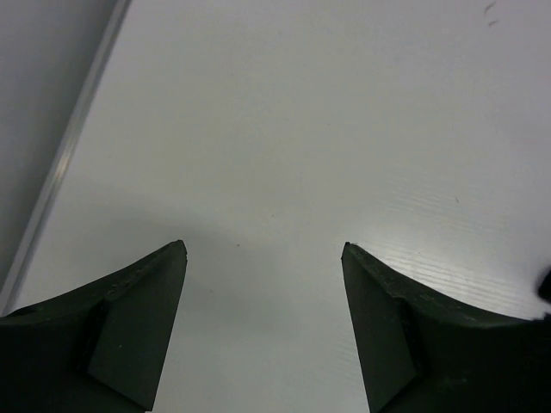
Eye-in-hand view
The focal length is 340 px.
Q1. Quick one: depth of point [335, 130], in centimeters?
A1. 31.6cm

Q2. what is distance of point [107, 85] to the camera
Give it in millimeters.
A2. 333mm

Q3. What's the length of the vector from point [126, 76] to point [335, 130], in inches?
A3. 8.4in

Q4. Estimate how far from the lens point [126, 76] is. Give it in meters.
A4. 0.333m

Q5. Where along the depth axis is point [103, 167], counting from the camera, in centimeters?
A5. 32.1cm

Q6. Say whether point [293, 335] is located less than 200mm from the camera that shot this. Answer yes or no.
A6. no

